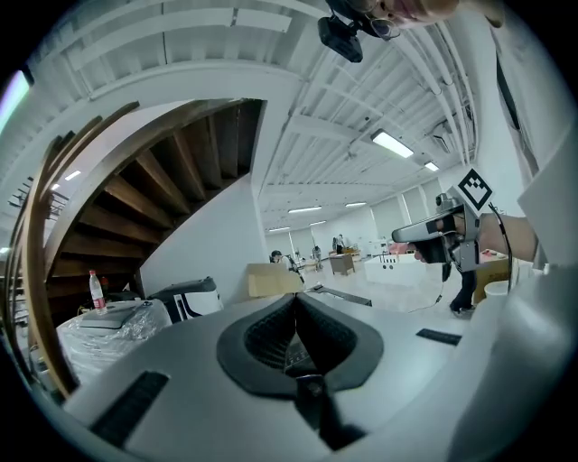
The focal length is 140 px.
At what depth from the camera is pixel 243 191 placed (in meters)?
1.923

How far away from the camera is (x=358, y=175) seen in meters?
3.063

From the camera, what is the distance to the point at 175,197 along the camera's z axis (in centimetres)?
106.0

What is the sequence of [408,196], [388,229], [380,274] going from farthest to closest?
[388,229] > [408,196] > [380,274]

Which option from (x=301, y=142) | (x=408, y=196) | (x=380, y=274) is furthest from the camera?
(x=408, y=196)

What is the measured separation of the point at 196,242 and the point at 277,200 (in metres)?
2.540

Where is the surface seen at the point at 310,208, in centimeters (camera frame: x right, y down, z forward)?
(62.7, -61.8, 422.3)

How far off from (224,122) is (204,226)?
4.128ft

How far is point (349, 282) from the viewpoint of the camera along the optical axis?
148.15 inches

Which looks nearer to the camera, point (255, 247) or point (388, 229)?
point (255, 247)

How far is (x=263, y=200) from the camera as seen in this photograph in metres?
3.477

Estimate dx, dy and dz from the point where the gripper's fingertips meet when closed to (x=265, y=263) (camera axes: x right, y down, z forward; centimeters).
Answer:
(-35.3, 45.2, 175.9)

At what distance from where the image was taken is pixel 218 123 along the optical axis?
0.892m

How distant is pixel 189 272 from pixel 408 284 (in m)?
4.118

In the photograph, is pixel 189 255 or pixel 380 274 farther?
pixel 380 274

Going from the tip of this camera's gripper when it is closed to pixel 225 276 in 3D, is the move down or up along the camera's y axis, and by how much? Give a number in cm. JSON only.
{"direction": "down", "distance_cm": 58.1}

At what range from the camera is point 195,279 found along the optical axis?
4.779 ft

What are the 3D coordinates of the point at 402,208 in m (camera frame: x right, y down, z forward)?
(4.515, -0.789, 4.541)

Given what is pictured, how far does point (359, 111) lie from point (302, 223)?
460.4 centimetres

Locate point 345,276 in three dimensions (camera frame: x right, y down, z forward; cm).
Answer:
(192.3, 168.9, 440.1)

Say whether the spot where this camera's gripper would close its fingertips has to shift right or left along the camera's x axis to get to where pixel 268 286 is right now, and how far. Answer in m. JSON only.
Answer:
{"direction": "left", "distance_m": 0.220}

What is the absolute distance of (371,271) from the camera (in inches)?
130.85

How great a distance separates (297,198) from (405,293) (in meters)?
3.560

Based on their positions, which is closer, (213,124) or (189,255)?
(213,124)

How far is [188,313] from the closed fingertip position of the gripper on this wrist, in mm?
1462

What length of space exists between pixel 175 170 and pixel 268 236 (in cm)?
512.0

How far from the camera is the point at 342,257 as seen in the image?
4669mm
